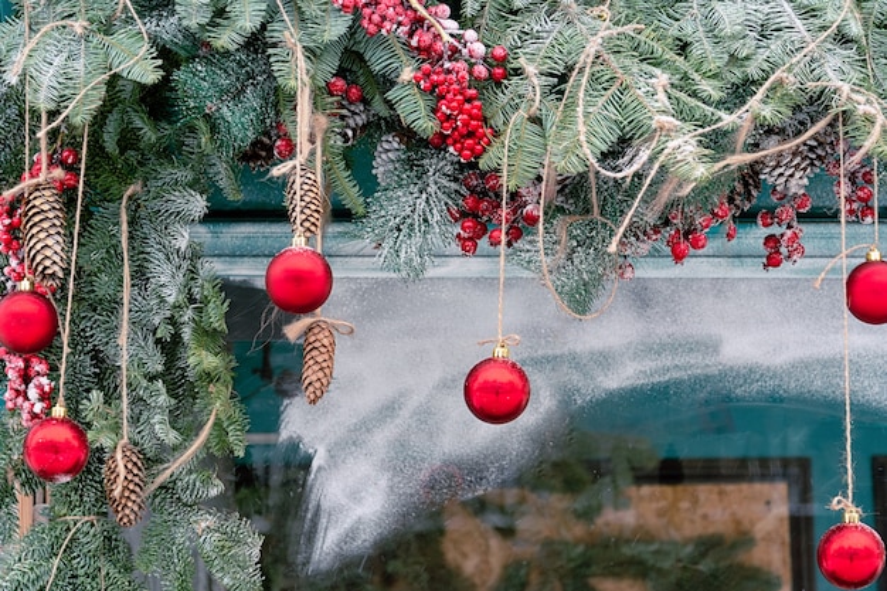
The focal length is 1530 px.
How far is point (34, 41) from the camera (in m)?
1.307
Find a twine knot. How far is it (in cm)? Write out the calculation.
Pixel: (309, 321)
Endpoints: (284, 329), (353, 325)
Size in pixels = √((353 - 284)² + (329 - 325)²) = 69 px
Real size ≈ 6.3 cm
Depth = focal length × real size / size in pixels = 1530 × 6.3 / 69 = 139.7 cm
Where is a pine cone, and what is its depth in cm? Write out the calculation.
Pixel: (46, 235)
Endpoints: (41, 184), (50, 288)
Size in pixels = √((50 - 41)² + (288 - 184)²) = 104 px
Real size ≈ 9.1 cm
Depth = focal length × real size / size in pixels = 1530 × 9.1 / 104 = 133.9 cm
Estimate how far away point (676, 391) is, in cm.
173.6
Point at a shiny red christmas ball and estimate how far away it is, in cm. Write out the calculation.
Pixel: (55, 448)
Endpoints: (54, 408), (57, 482)
Size in pixels = √((57 - 54)² + (482 - 408)²) = 74 px
Real size ≈ 6.5 cm
Depth = focal length × real size / size in pixels = 1530 × 6.5 / 74 = 134.4 cm
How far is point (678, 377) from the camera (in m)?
1.737
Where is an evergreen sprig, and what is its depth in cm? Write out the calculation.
Pixel: (413, 211)
Endpoints: (391, 271), (435, 153)
Size in pixels = √((435 - 391)² + (271 - 153)²) = 126 px
Real size ≈ 11.5 cm
Depth = focal length × real size / size in pixels = 1530 × 11.5 / 126 = 139.6 cm
